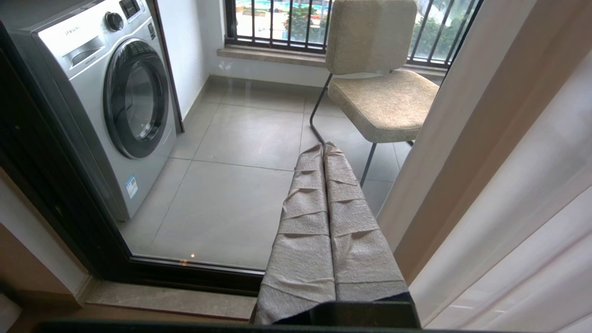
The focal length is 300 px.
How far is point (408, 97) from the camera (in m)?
1.443
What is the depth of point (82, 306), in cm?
99.0
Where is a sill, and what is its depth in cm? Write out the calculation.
Position in the image: (170, 300)
Endpoints: (167, 311), (169, 288)
Apparent span = sqrt((169 - 167)^2 + (311 - 288)^2) = 23 px
Actual span: about 7.4 cm
Depth = focal length * actual span / apparent span = 300 * 7.4 / 23 = 96.5 cm
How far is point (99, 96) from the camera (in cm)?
92.7
